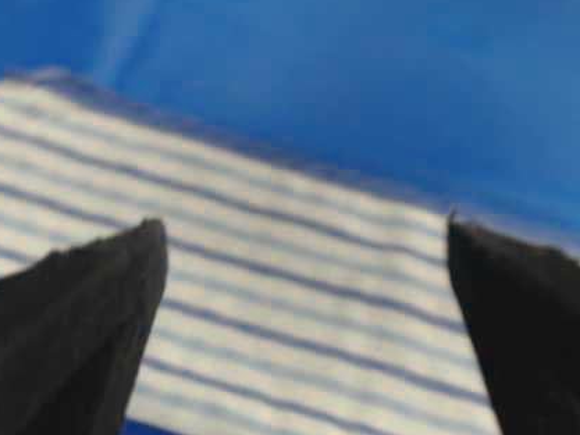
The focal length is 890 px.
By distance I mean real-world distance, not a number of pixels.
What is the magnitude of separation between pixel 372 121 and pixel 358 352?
0.122 metres

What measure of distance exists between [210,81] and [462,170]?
12.5 cm

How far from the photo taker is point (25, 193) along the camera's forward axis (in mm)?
366

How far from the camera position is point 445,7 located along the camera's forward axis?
46.9 centimetres

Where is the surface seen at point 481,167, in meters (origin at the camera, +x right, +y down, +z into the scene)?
(0.088, -0.023, 0.408)

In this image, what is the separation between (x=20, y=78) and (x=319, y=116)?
13.8 centimetres

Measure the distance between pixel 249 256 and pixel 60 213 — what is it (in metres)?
0.080

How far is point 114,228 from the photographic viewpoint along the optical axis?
1.184ft

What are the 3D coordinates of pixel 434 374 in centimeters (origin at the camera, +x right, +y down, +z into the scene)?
(5.5, 6.0, 34.1)

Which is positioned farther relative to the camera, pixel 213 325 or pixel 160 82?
pixel 160 82

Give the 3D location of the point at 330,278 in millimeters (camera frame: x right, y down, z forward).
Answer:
(16, 25, 360)

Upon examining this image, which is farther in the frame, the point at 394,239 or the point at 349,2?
the point at 349,2

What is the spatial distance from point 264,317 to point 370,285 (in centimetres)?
4.6

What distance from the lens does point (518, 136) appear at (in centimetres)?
42.2

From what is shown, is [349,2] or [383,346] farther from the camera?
[349,2]

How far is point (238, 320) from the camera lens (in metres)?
0.344

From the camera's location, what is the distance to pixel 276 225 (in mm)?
372

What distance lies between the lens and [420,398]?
1.098 feet

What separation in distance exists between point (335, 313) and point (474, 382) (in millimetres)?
60

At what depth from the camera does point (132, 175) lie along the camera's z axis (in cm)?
37.7

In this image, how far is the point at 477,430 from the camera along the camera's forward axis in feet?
1.082
